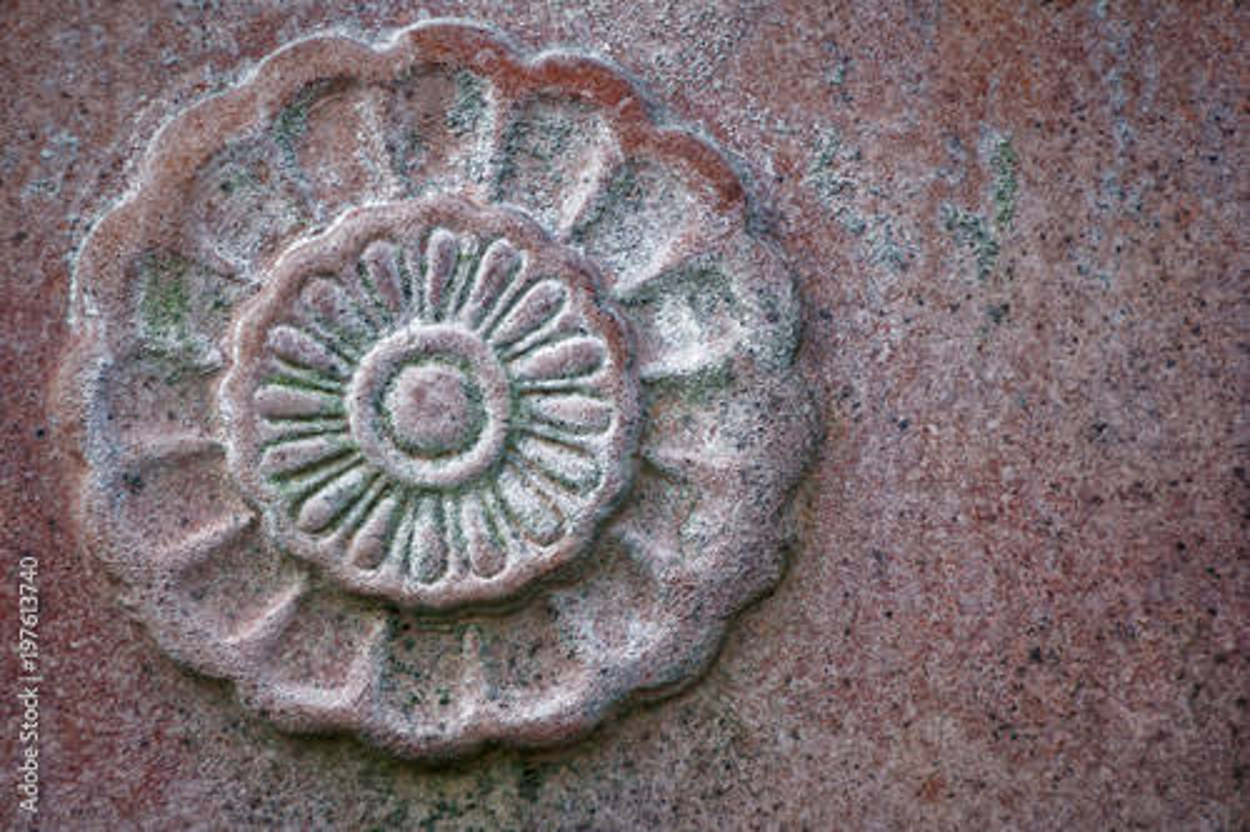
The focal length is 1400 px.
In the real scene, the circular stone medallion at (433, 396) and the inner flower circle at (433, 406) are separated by 0.1 inches, point to point.
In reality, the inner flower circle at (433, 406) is 4.3 inches wide.
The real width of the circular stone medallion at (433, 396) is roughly 7.9 inches.
